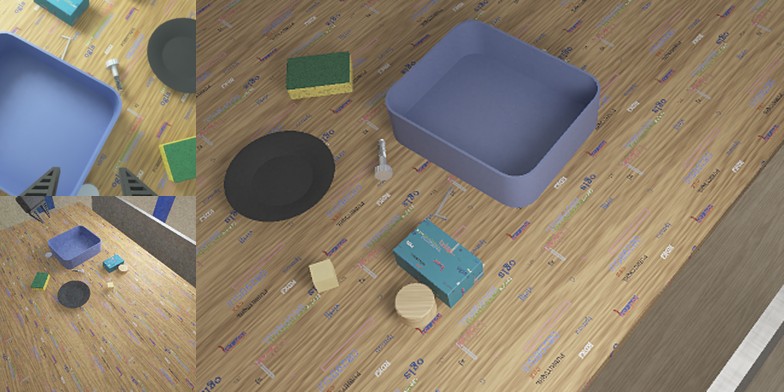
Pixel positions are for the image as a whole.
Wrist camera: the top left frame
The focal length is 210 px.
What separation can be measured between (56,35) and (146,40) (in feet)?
0.569

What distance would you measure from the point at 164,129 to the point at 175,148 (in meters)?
0.043

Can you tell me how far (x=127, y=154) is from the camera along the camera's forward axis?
1.214 feet

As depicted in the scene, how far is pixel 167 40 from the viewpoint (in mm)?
416

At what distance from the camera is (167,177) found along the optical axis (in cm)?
36.7

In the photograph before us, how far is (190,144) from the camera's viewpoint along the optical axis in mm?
354

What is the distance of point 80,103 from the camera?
0.380 m

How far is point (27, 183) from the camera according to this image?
34.5cm

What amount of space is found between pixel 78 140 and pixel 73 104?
6.4 centimetres

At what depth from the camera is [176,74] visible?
1.325ft

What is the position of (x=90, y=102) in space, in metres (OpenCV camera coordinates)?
(-0.014, 0.008, 0.382)

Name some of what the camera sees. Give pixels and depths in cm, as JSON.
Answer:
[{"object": "bolt", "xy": [115, 72], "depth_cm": 38.3}, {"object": "sponge", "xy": [193, 157], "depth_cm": 35.0}, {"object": "plate", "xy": [187, 55], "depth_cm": 41.4}, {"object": "hex key", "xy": [66, 46], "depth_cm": 40.2}, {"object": "cap", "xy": [88, 190], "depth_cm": 34.0}, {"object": "bin", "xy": [23, 116], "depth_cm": 36.8}]

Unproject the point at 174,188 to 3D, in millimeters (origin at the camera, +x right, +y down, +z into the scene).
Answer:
(128, 151, 364)

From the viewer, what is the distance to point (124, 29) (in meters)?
0.422
